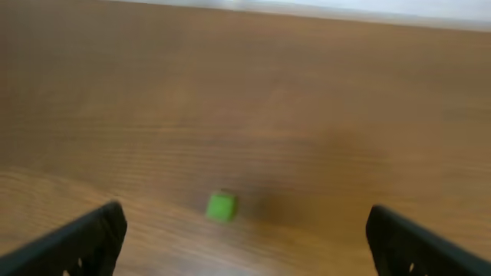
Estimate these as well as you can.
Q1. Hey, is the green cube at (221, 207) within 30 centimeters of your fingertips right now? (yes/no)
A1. yes

